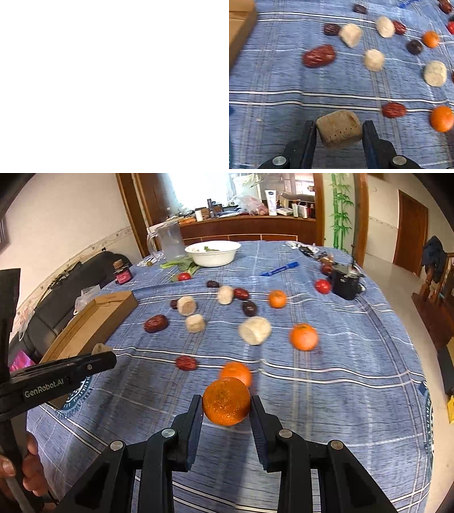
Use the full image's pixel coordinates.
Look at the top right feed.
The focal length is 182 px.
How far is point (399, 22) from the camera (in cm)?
32.8
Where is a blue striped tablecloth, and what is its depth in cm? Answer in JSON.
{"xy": [281, 92], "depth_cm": 20.5}
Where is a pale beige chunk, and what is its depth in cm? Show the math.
Pixel: (339, 129)
Endpoints: (320, 136), (359, 121)
Apparent size = √((359 − 320)² + (136 − 121)²) = 42 px
Physical size ≈ 2.7 cm
Depth = focal length × physical size / apparent size = 182 × 2.7 / 42 = 11.7 cm
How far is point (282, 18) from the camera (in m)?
0.285
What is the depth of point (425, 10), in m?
0.398
